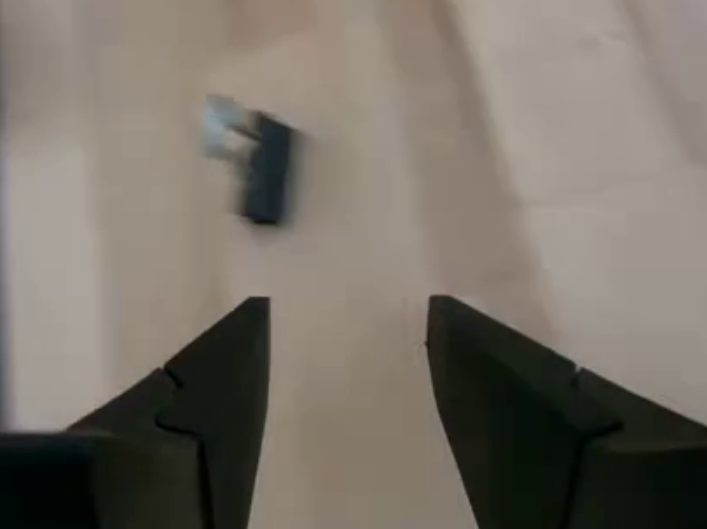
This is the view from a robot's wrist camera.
<question>Identify whether the clip at pixel (x=264, y=168) is left or right of the gripper in the image. Tell me briefly.</question>
<answer>Left for the clip at pixel (x=264, y=168).</answer>
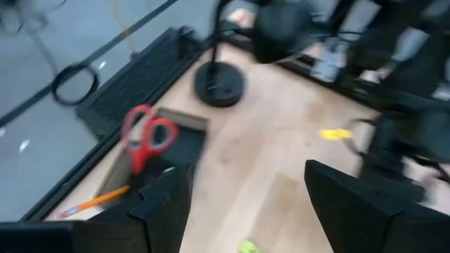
<question>Identify whether the red-handled scissors at pixel (x=146, y=137) is left or right of the gripper in the image. Tell me briefly.</question>
<answer>Left for the red-handled scissors at pixel (x=146, y=137).</answer>
